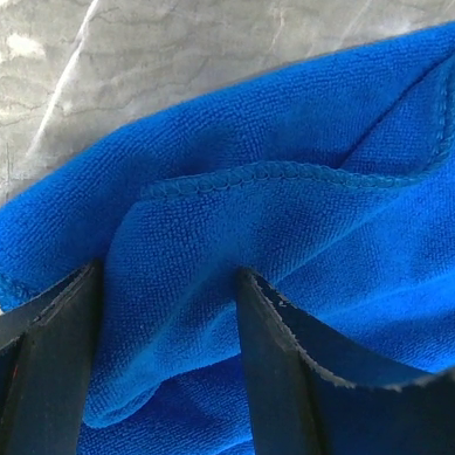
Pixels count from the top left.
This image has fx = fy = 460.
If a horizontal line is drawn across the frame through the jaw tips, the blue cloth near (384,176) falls above it.
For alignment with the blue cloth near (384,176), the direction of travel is right.
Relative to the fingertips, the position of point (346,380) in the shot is lower.
